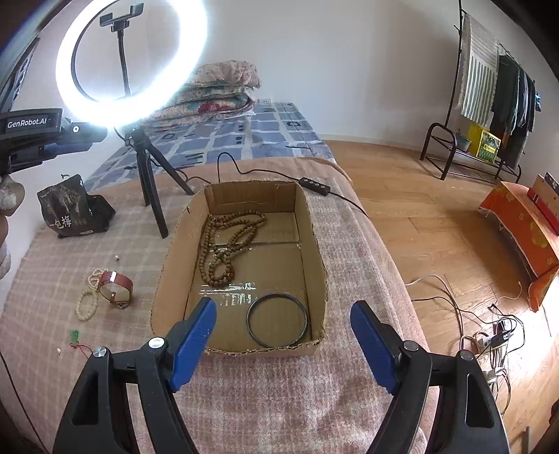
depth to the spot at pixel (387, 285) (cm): 28.4
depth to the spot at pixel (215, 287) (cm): 27.0
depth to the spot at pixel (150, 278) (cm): 28.3
